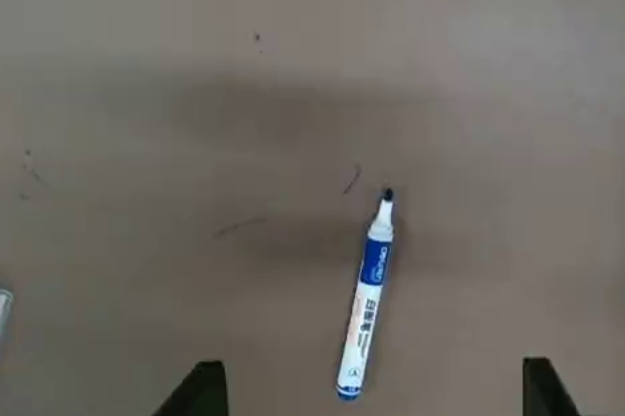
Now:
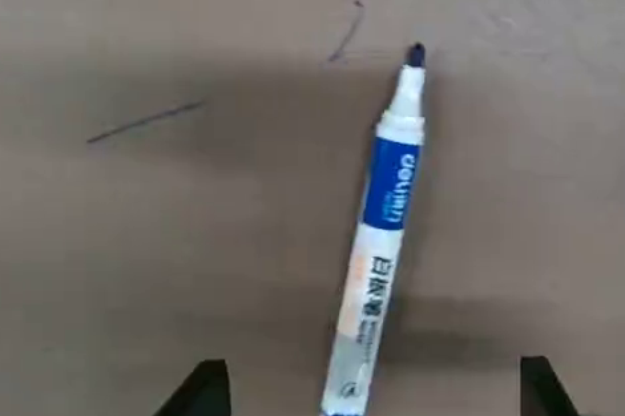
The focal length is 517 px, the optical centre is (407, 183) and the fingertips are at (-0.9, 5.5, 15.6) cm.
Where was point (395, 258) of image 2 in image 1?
[377, 300]
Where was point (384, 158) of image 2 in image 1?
[371, 249]
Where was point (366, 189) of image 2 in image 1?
[362, 264]
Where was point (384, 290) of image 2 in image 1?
[372, 318]
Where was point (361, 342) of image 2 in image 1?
[359, 345]
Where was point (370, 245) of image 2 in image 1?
[364, 293]
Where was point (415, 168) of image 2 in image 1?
[388, 253]
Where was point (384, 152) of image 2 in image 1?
[371, 245]
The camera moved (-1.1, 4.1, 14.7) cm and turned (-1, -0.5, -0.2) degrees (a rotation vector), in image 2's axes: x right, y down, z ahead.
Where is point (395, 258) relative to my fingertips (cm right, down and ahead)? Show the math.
In image 1: (377, 300)
Lens distortion: small
Corrected for the turn = (377, 300) rotated by (1, 0.5, 0.2) degrees = (381, 290)
Disparity in y = 290 - 258 = 32 px
Pixels from centre = 290 - 183 = 107 px
Depth = (focal length * move down - pixels from centre * move ahead) / disparity = (517 * 4.1 - 107 * 14.7) / 32 = (2119.7 - 1572.9) / 32 = 546.8 / 32 = 17.1 cm
Right of the camera = (x - centre x) * depth / focal length = (395 - 407) * 17.1 / 517 = -0.4 cm
Down from the camera = (y - centre y) * depth / focal length = (258 - 183) * 17.1 / 517 = 2.5 cm
From the fingertips = (right, down, depth) - fingertips = (-0.4, 2.5, 17.1) - (-0.9, 5.5, 15.6) = (0.5, -3.0, 1.5) cm
Is that point where the fingertips would close? no
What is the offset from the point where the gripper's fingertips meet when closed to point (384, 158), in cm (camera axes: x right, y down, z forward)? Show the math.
In image 1: (371, 249)
Lens distortion: small
Corrected for the turn = (371, 249) rotated by (1, 0.5, 0.2) degrees = (375, 240)
Disparity in y = 240 - 158 = 82 px
Pixels from centre = 240 - 183 = 57 px
Depth = (focal length * move down - pixels from centre * move ahead) / disparity = (517 * 4.1 - 57 * 14.7) / 82 = (2119.7 - 837.9) / 82 = 1281.8 / 82 = 15.6 cm
Right of the camera = (x - centre x) * depth / focal length = (384 - 407) * 15.6 / 517 = -0.7 cm
Down from the camera = (y - centre y) * depth / focal length = (158 - 183) * 15.6 / 517 = -0.8 cm
From the fingertips = (right, down, depth) - fingertips = (-0.7, -0.8, 15.6) - (-0.9, 5.5, 15.6) = (0.2, -6.3, 0.0) cm
Is that point where the fingertips would close? no
